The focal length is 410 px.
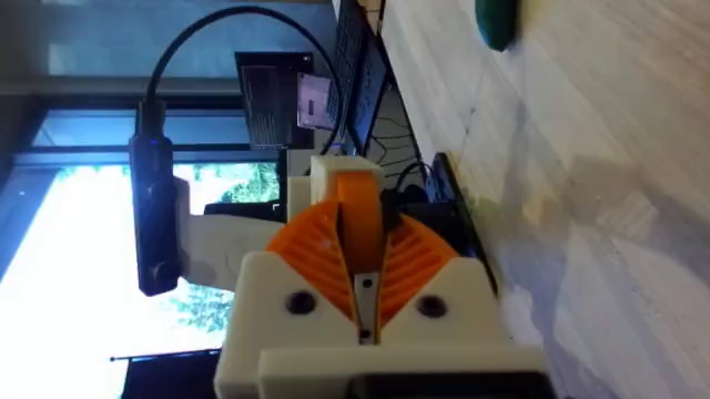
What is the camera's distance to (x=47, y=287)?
9.569ft

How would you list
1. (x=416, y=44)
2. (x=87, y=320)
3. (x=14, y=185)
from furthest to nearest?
(x=14, y=185), (x=87, y=320), (x=416, y=44)

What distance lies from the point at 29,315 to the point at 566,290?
3567 millimetres

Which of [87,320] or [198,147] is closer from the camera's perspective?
[87,320]

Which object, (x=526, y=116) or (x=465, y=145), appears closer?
(x=526, y=116)

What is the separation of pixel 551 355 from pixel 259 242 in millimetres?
241

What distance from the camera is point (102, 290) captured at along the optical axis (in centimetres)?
298.5

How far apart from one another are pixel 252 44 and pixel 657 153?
10.685ft

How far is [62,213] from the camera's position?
324.5 centimetres

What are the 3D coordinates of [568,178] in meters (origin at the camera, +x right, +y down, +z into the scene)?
(0.145, -0.010, 0.282)

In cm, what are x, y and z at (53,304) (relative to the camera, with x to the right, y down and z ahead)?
(-216.7, 78.5, 286.8)

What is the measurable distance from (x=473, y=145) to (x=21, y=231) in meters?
3.813

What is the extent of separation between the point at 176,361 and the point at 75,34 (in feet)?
8.422

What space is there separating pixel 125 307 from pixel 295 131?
6.419 feet

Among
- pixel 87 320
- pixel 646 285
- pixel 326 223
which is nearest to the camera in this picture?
pixel 326 223

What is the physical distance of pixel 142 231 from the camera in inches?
11.92

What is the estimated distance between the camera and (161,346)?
287.9 cm

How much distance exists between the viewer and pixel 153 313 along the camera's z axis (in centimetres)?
296.7

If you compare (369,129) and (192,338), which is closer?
(369,129)

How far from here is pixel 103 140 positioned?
11.077ft

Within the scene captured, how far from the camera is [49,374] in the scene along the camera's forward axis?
8.613ft

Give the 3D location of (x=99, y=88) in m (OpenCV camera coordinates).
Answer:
(-2.042, -0.829, 3.175)

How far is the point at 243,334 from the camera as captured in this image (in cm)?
12.5
